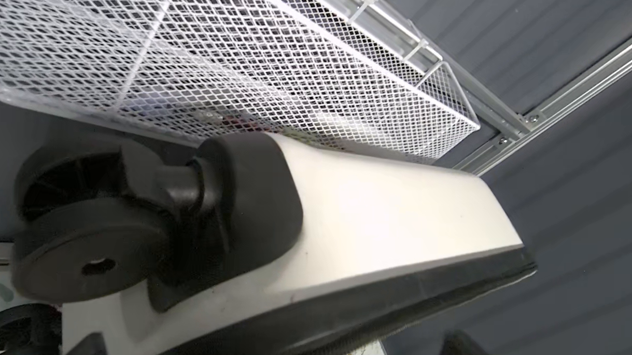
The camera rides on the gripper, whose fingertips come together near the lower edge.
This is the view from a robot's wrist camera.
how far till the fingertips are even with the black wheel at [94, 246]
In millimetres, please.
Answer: about 36 millimetres
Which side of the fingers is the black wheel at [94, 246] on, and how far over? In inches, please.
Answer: 2.4 inches left
